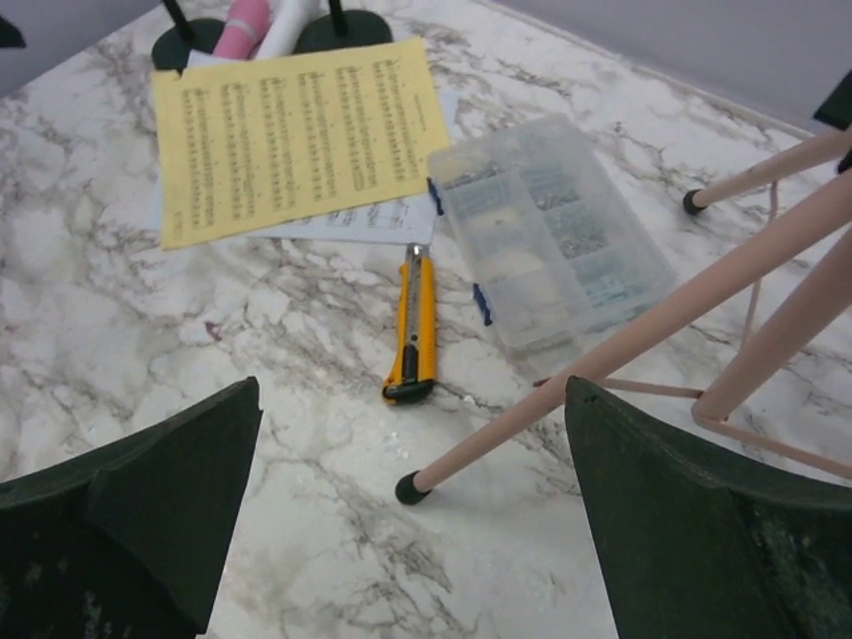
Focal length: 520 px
Taking its longest dimension, the yellow page measures about 30 centimeters.
The estimated depth of the yellow page from the camera is 55 centimeters.
